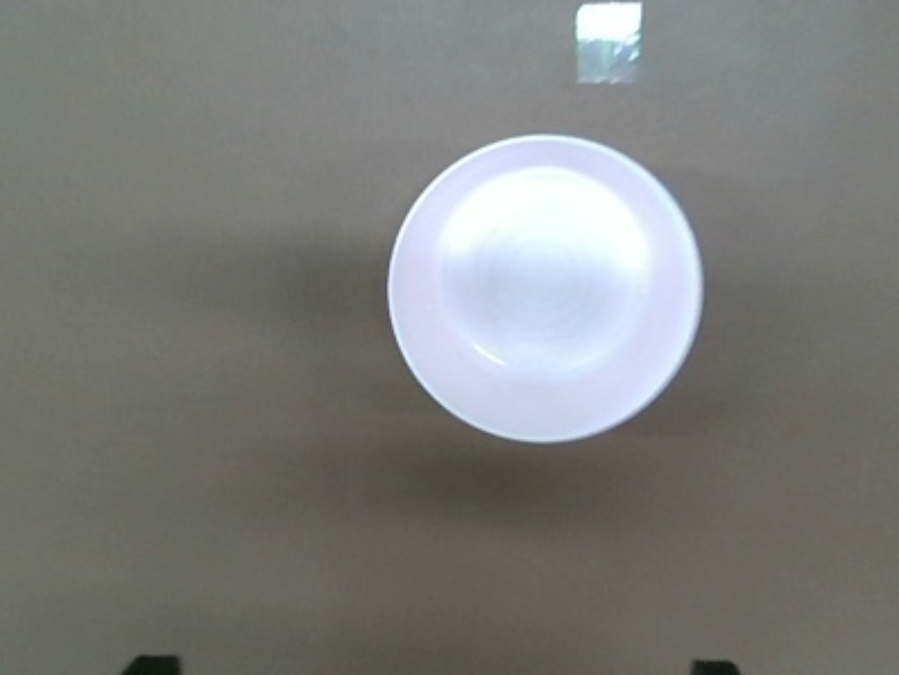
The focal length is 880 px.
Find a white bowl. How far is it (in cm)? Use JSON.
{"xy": [544, 282], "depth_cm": 37.8}
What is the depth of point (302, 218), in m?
0.376
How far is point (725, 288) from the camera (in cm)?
37.8
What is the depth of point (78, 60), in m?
0.362
